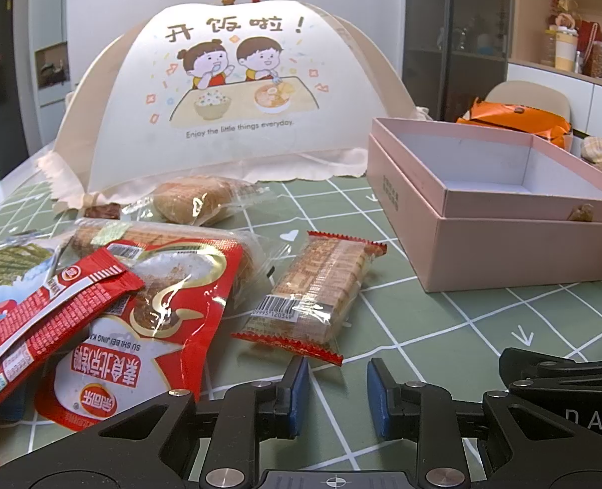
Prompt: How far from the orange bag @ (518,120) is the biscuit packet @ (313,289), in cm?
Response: They're about 37.0 centimetres apart.

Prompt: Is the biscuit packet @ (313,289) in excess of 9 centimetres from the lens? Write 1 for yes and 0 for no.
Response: 1

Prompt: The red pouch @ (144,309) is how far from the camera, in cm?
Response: The red pouch @ (144,309) sits about 16.7 centimetres away.

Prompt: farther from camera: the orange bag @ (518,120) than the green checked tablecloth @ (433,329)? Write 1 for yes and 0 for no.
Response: 1

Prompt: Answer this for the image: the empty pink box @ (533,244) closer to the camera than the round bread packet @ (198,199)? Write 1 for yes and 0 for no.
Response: 1

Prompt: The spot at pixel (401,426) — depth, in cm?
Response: Roughly 9.0 centimetres.

